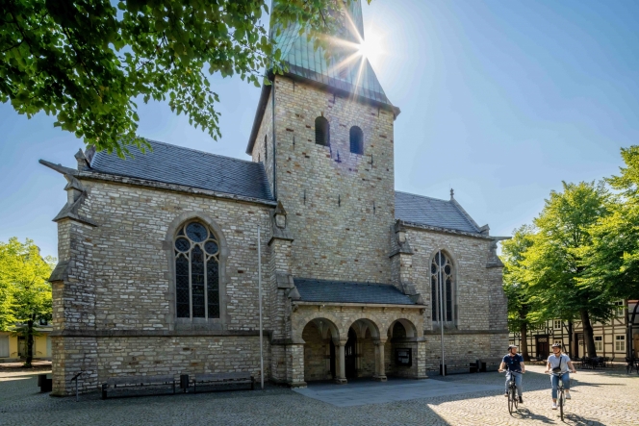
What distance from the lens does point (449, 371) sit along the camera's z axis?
19094mm

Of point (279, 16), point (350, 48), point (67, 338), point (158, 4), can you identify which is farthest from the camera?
point (350, 48)

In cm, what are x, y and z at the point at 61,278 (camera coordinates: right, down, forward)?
(-813, 206, 1225)

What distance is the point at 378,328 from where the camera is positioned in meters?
16.1

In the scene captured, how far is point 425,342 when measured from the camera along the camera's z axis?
60.3 ft

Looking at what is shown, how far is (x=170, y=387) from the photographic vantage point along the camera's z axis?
1376 centimetres

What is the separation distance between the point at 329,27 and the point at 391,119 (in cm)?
1429

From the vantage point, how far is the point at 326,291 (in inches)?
629

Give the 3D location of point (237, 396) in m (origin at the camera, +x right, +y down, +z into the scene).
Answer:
(-2.62, 5.85, 12.39)

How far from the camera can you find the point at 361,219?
61.0 ft

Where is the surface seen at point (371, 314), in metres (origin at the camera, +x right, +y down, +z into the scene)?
(2.16, 4.20, 16.05)

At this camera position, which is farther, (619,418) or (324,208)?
(324,208)

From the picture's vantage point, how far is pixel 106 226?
13734 millimetres

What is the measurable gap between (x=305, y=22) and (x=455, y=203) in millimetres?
21007

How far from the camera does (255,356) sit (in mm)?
15219

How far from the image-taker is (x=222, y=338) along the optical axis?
48.6 feet

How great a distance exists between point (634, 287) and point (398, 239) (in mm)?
11332

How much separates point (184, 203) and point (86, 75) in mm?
9939

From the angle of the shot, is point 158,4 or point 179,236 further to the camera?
point 179,236

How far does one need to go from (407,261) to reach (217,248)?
8.75 m

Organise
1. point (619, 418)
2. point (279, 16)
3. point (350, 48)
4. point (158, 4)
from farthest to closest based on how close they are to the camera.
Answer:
point (350, 48), point (619, 418), point (279, 16), point (158, 4)

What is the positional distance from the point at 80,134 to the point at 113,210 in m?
8.66
